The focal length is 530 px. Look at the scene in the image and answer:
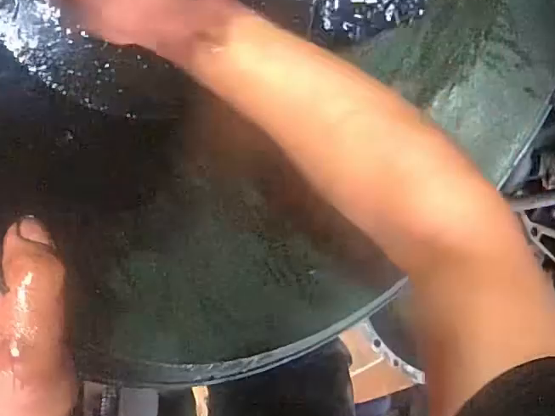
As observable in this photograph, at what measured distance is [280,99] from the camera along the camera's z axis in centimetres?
32.4

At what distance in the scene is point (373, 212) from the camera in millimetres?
319

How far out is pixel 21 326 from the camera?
0.539ft

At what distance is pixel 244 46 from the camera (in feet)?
1.048

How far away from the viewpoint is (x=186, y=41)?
317 mm

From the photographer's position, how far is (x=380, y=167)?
0.321 m

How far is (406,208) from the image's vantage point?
0.307 meters

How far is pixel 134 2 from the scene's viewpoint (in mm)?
302
